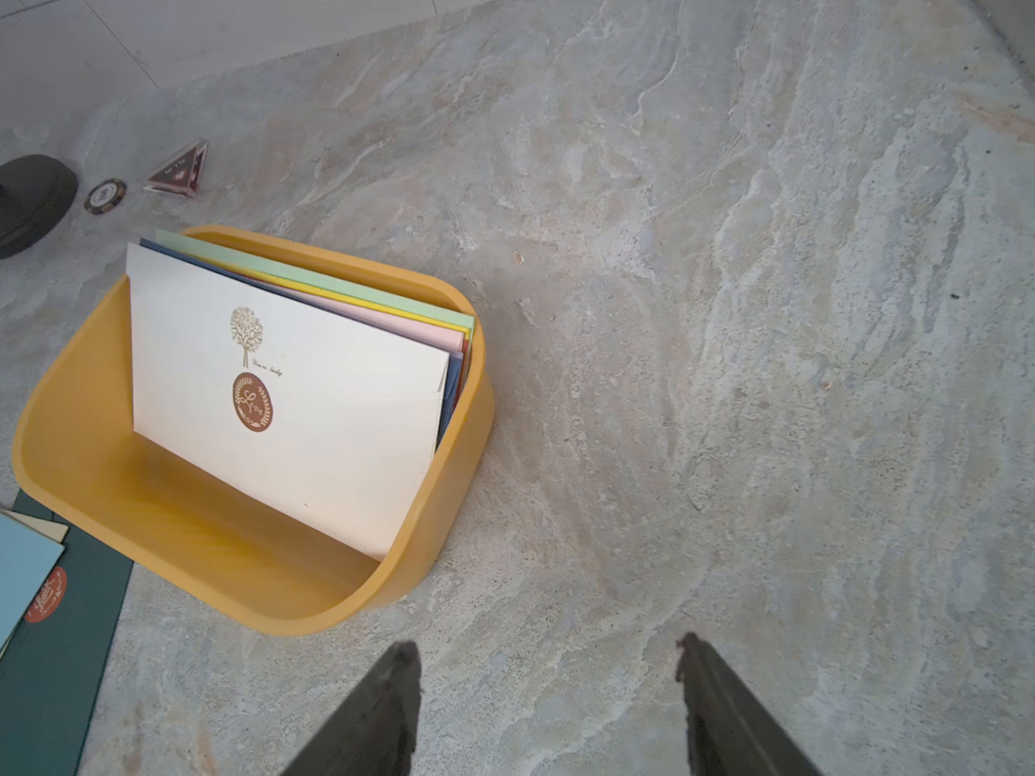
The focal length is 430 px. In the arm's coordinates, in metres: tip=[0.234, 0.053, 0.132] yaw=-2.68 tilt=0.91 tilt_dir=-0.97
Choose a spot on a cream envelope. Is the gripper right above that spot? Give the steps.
Cream envelope: at (290, 397)
Going straight down, the gripper lands at: (592, 642)
Offset right in the picture ≈ -0.147 m
Offset up in the picture ≈ 0.104 m
Picture right, in the arm's axes = (cos(yaw), sin(yaw)) = (cos(-2.68), sin(-2.68)) = (-0.895, -0.445)
Picture up, in the arm's axes = (-sin(yaw), cos(yaw)) = (0.445, -0.895)
Move = offset right × picture right + offset up × picture up = -0.147 × (-0.895, -0.445) + 0.104 × (0.445, -0.895) = (0.178, -0.028) m
Target = tip + move = (0.234, 0.053) + (0.178, -0.028) = (0.412, 0.025) m
Length of the move = √(0.178² + (-0.028)²) = 0.180 m
Lined up (within 0.02 m)? 0.180 ≥ 0.02, so no
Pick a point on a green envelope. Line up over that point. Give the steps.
Green envelope: at (53, 680)
Going straight down, the gripper lands at: (592, 642)
Offset right in the picture ≈ -0.309 m
Offset up in the picture ≈ -0.023 m
Picture right, in the arm's axes = (cos(yaw), sin(yaw)) = (cos(-2.68), sin(-2.68)) = (-0.895, -0.445)
Picture up, in the arm's axes = (-sin(yaw), cos(yaw)) = (0.445, -0.895)
Move = offset right × picture right + offset up × picture up = -0.309 × (-0.895, -0.445) + (-0.023) × (0.445, -0.895) = (0.266, 0.158) m
Target = tip + move = (0.234, 0.053) + (0.266, 0.158) = (0.500, 0.211) m
Length of the move = √(0.266² + 0.158²) = 0.309 m
Lined up before the move (within 0.02 m)? 0.309 ≥ 0.02, so no
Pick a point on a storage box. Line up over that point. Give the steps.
Storage box: at (225, 548)
Going straight down, the gripper lands at: (592, 642)
Offset right in the picture ≈ -0.200 m
Offset up in the picture ≈ 0.042 m
Picture right, in the arm's axes = (cos(yaw), sin(yaw)) = (cos(-2.68), sin(-2.68)) = (-0.895, -0.445)
Picture up, in the arm's axes = (-sin(yaw), cos(yaw)) = (0.445, -0.895)
Move = offset right × picture right + offset up × picture up = -0.200 × (-0.895, -0.445) + 0.042 × (0.445, -0.895) = (0.198, 0.051) m
Target = tip + move = (0.234, 0.053) + (0.198, 0.051) = (0.432, 0.104) m
Length of the move = √(0.198² + 0.051²) = 0.204 m
Lined up before the move (within 0.02 m)? 0.204 ≥ 0.02, so no
